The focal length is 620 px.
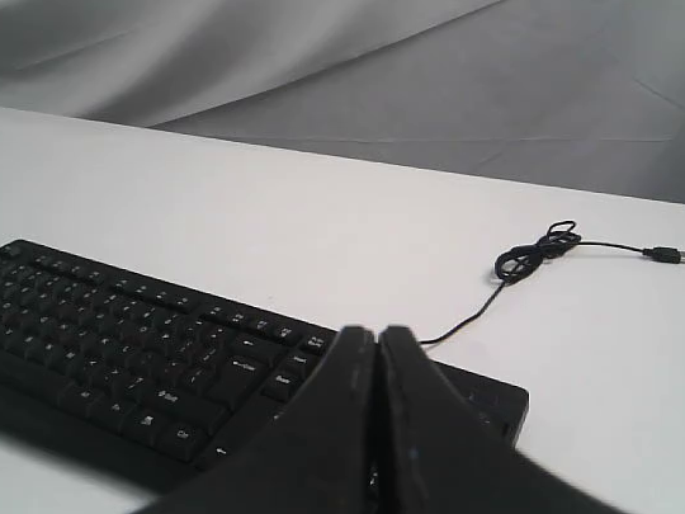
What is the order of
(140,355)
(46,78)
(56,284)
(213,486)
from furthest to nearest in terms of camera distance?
1. (46,78)
2. (56,284)
3. (140,355)
4. (213,486)

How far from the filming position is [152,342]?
1.341 ft

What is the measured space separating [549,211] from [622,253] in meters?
0.093

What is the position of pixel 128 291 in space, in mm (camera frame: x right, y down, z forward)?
(-154, 24, 461)

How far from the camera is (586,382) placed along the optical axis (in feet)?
1.332

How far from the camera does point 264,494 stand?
0.062m

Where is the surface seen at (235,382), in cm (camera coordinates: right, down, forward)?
(-6.2, 7.2, 36.9)

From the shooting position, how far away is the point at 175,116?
1.241 meters

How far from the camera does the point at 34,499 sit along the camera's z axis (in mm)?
336

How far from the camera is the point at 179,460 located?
0.327 meters

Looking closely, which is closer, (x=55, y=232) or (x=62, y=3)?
(x=55, y=232)

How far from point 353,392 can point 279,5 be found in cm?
109.6

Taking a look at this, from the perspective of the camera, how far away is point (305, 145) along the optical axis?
122.3 centimetres

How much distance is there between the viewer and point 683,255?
21.01 inches

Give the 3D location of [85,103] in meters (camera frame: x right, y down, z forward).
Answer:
(-0.512, -0.307, 1.267)

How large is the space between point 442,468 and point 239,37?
3.797ft

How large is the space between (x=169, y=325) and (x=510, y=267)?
0.274 meters

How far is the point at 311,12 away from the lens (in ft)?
3.517

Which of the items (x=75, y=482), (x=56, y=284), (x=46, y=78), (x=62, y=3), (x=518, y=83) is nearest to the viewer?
(x=75, y=482)

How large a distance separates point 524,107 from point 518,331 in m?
0.709

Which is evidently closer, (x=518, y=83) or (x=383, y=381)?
(x=383, y=381)

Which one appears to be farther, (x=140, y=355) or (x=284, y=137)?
(x=284, y=137)

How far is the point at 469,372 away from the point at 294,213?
290 mm
